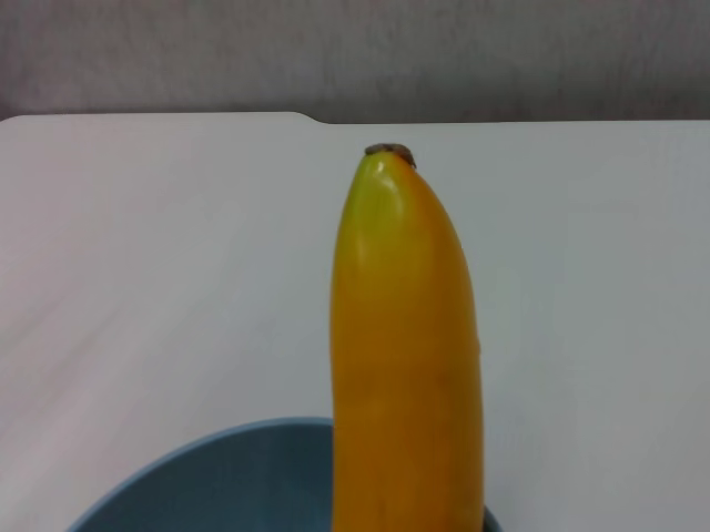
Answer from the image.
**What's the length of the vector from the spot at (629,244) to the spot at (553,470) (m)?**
0.154 m

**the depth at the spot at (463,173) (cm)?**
46.8 cm

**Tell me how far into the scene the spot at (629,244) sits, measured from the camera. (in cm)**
36.7 cm

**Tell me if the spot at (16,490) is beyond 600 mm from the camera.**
no

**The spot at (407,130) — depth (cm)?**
54.2 cm

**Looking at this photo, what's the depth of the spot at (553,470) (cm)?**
26.6 cm

